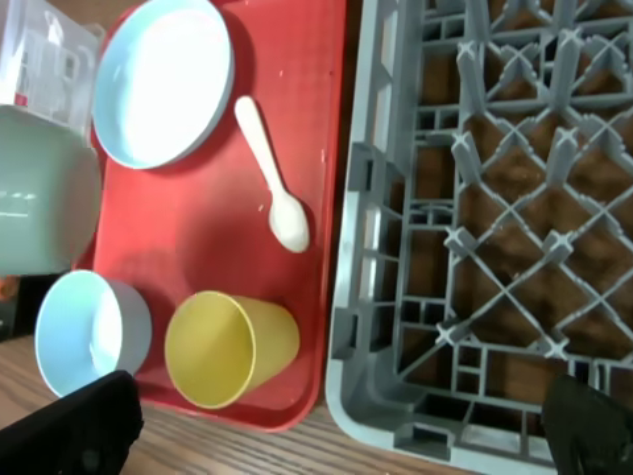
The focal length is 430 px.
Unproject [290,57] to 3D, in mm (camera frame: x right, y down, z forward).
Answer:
(-23, -165, 392)

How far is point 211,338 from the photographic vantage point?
325 millimetres

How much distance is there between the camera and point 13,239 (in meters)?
0.275

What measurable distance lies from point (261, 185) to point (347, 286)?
0.590 ft

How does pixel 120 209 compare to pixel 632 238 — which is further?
pixel 120 209

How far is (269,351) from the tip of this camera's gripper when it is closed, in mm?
204

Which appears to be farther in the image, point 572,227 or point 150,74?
point 150,74

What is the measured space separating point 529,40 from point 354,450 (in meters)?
0.328

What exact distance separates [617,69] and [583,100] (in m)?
0.028

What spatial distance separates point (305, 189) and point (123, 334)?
8.08 inches

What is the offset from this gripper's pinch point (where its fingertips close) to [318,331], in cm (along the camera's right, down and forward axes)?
(-0.3, 4.1, 24.8)

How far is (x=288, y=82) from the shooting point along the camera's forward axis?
39.0cm

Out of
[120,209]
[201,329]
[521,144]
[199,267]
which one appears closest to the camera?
[521,144]

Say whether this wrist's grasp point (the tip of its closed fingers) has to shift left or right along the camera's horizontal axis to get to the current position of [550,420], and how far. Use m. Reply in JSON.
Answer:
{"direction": "right", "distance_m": 0.046}

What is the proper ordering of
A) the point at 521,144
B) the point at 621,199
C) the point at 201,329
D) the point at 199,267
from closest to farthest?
the point at 621,199, the point at 521,144, the point at 201,329, the point at 199,267

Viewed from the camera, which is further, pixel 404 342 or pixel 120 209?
pixel 120 209

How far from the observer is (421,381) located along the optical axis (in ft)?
0.995

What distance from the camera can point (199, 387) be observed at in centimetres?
29.8

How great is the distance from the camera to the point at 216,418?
362mm

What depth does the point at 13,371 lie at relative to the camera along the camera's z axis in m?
0.518

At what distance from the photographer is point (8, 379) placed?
0.520 m

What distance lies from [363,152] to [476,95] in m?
0.096

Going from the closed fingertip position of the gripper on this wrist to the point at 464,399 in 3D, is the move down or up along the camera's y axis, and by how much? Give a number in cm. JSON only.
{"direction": "down", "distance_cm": 7.3}

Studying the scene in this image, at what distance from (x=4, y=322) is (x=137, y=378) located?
0.739 ft

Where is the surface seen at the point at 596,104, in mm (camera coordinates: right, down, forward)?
(185, -88, 271)

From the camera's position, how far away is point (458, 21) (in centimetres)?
31.7

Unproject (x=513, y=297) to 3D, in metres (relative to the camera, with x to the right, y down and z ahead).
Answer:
(0.131, 0.040, 0.276)
